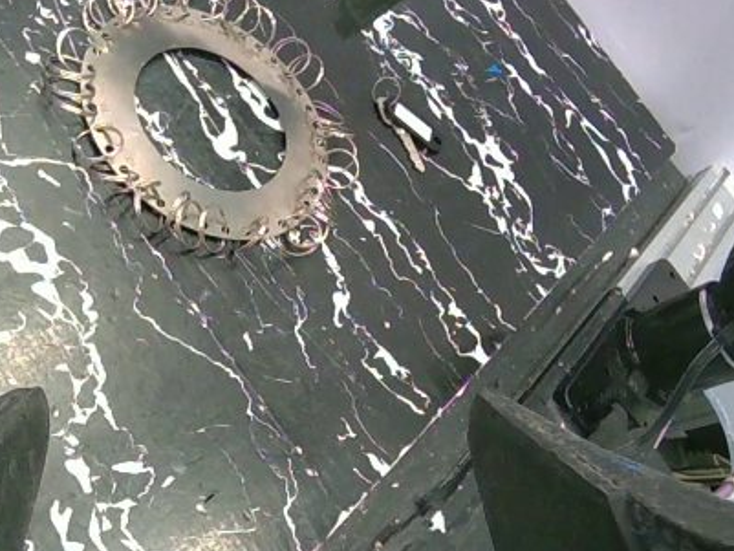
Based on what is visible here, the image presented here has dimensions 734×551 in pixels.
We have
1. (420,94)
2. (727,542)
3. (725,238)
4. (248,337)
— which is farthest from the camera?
(725,238)

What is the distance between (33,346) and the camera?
266 mm

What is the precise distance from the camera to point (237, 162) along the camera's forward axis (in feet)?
1.217

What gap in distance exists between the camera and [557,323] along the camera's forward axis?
1.566ft

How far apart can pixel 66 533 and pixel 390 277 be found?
22.0 centimetres

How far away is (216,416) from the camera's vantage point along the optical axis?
302 mm

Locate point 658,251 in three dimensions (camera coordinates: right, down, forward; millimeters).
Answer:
(224, -17, 595)

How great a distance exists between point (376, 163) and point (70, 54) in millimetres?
183

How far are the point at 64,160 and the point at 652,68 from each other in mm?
564

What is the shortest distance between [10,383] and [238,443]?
0.324 ft

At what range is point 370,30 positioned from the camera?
491mm

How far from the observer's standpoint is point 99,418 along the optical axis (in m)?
0.270

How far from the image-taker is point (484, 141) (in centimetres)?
51.3

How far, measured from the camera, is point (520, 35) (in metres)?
0.610

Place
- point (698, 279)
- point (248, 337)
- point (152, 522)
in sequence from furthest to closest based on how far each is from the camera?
point (698, 279)
point (248, 337)
point (152, 522)

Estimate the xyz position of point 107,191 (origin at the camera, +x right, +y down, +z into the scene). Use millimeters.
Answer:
(-118, -39, 316)

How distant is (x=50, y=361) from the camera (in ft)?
0.879

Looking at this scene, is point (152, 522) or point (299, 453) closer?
point (152, 522)

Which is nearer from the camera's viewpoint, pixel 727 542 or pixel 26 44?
pixel 727 542

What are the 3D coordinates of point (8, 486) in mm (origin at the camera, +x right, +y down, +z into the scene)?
(-63, 37, 118)

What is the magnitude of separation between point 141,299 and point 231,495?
0.093 meters

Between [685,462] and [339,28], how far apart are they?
1.173ft

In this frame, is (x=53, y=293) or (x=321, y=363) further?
(x=321, y=363)
